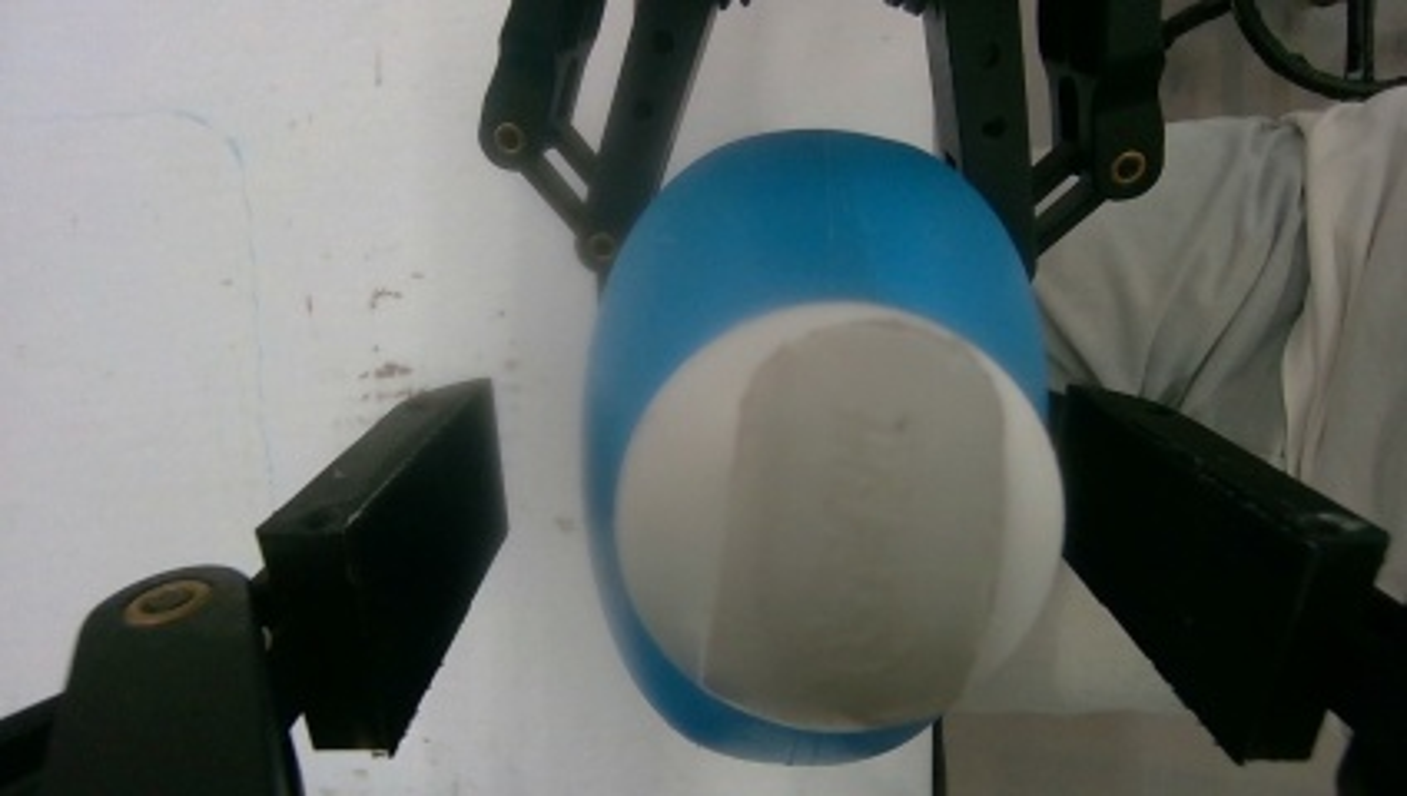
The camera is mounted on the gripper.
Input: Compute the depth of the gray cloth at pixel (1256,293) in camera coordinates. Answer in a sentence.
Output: The depth is 39.6 cm.
